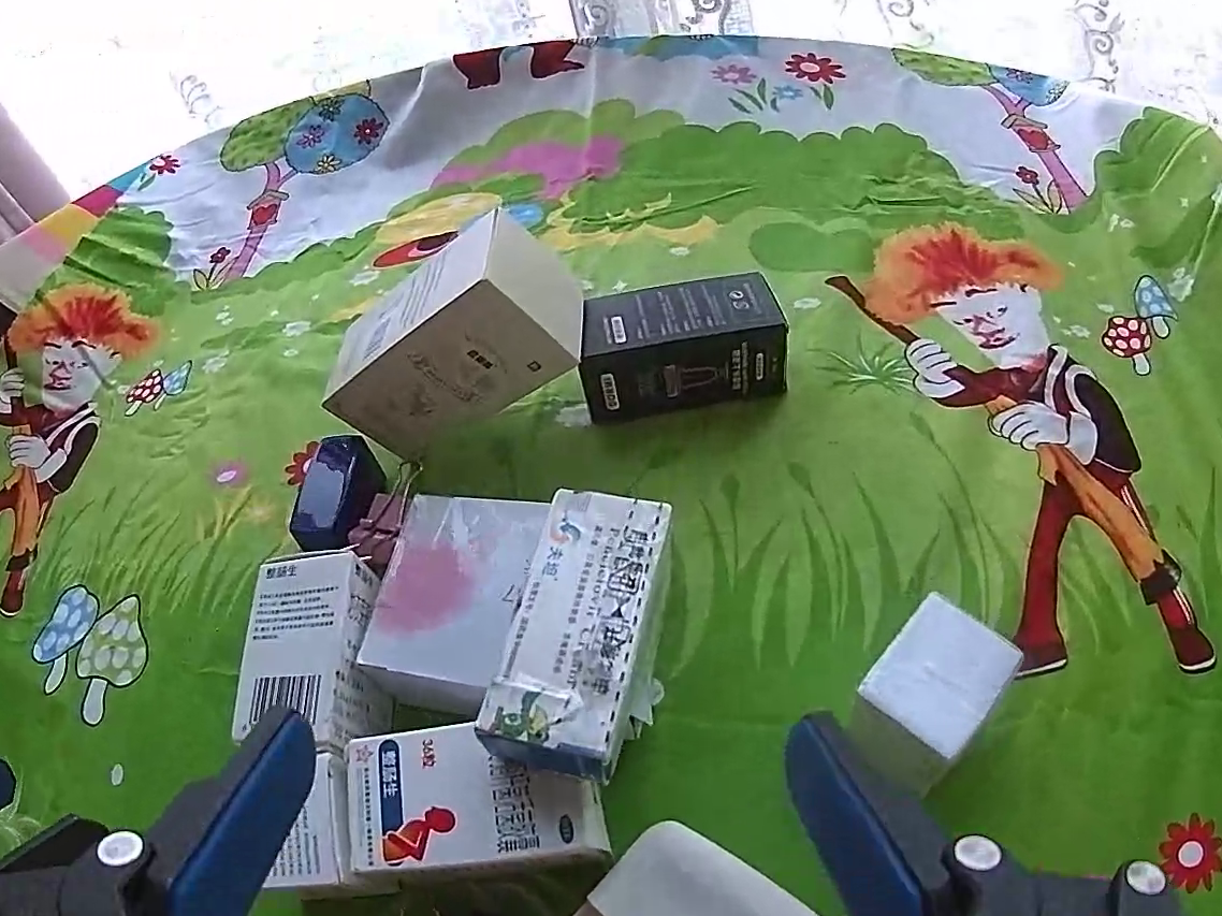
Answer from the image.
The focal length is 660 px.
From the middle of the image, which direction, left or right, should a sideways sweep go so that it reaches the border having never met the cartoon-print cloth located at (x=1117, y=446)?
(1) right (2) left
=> (2)
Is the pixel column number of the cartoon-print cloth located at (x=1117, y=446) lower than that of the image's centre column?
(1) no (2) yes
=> (1)
